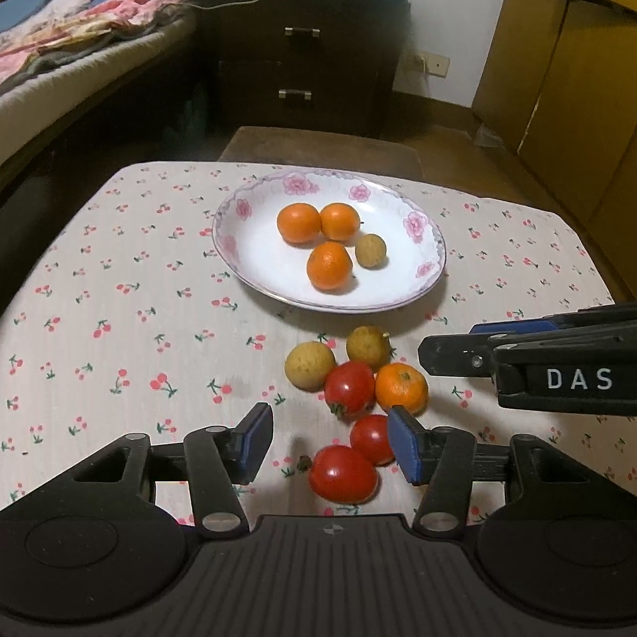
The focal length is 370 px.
> If the items were numbered upward starting from the bottom of the picture, which of the smooth orange seen at (296, 221) or the dark drawer chest gets the larger number?
1. the smooth orange 2. the dark drawer chest
2. the dark drawer chest
> Starting at the camera, which would the arm touch after the longer straight move, the smooth orange seen at (296, 221) or the red tomato seen at (340, 475)?
1. the red tomato 2. the smooth orange
2. the smooth orange
